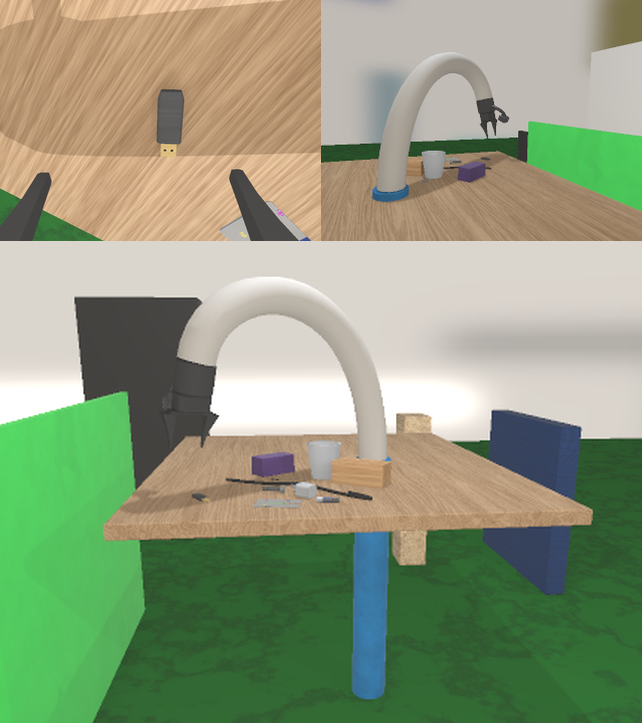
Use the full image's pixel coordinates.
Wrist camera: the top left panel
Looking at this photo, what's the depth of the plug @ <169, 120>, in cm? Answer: Its depth is about 17.9 centimetres.
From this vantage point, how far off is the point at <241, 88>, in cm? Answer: Approximately 17.6 centimetres.
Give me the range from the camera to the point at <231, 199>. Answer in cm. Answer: It's 21.7 centimetres away.
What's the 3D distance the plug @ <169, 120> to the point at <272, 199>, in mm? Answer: Straight line: 116 millimetres.
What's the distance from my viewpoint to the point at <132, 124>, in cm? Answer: The point at <132, 124> sits about 18.9 centimetres away.
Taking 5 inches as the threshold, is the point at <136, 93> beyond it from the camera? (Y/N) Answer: Y.
